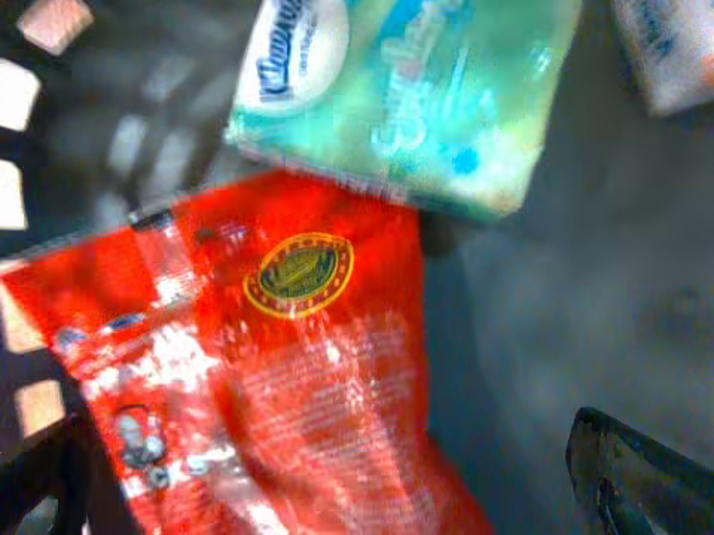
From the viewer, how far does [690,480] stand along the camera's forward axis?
0.07 m

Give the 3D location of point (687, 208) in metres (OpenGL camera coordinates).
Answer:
(0.106, 0.019, -0.158)

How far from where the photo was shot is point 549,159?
164 millimetres

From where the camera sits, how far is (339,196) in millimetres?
146

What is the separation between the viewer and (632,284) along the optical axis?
161mm

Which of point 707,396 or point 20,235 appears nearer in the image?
point 707,396

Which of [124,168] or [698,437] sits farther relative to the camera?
[124,168]

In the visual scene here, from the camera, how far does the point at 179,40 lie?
0.18 metres

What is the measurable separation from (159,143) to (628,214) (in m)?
0.17

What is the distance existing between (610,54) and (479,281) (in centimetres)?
8.5

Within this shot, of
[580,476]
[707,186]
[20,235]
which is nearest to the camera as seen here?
[580,476]

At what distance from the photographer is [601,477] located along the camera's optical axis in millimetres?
82

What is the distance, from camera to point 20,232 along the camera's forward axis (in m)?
0.18

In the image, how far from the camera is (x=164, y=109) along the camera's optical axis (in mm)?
182

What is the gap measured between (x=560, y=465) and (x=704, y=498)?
112 millimetres

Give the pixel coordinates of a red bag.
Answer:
(274, 370)

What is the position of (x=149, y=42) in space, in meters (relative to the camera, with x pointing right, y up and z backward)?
(-0.081, 0.087, -0.183)

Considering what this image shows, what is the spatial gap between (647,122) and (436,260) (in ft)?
0.27
